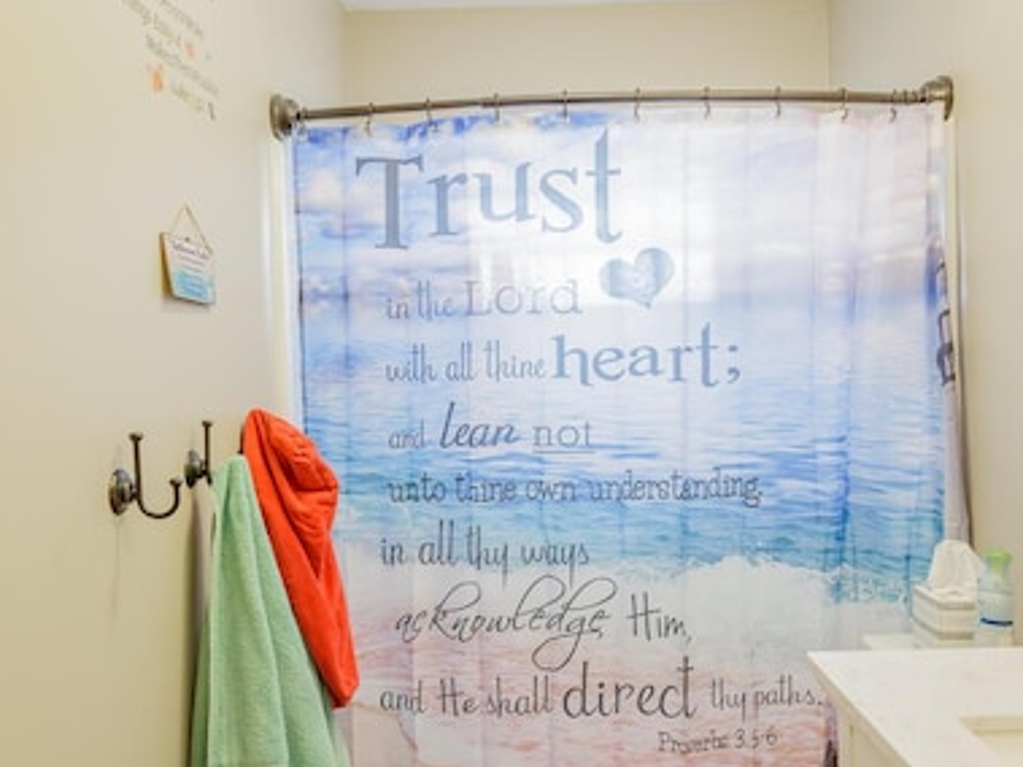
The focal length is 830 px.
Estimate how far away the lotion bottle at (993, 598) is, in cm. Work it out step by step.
Endpoints: (995, 550), (995, 645)
Physical span ≈ 16.3 cm
Span in the image = 645 − 550 = 95 px
Depth = focal length × physical span / span in the image = 830 × 16.3 / 95 = 142.4 cm
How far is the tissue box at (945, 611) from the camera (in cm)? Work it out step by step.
Endpoints: (911, 614), (979, 614)
Physical span ≈ 12.0 cm
Span in the image = 979 − 911 = 68 px
Depth = focal length × physical span / span in the image = 830 × 12.0 / 68 = 146.5 cm
